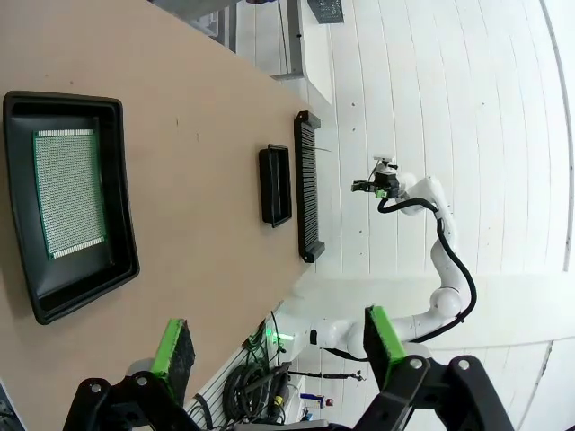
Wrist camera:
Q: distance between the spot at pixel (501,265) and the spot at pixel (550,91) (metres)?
1.297 metres.

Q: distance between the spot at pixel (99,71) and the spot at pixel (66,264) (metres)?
0.206 metres.

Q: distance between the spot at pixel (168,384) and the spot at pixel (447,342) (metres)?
2.420 metres.

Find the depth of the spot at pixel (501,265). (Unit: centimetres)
186.5 centimetres.

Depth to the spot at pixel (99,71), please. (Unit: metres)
0.287 metres.

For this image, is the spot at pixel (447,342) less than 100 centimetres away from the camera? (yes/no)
No.

